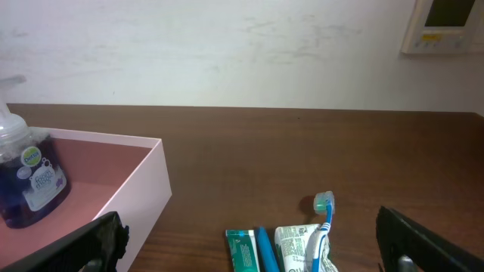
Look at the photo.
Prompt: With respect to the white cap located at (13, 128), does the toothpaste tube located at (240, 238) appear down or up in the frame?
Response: down

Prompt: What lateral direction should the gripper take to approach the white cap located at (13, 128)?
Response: left

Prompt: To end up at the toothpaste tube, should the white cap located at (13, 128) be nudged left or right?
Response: right

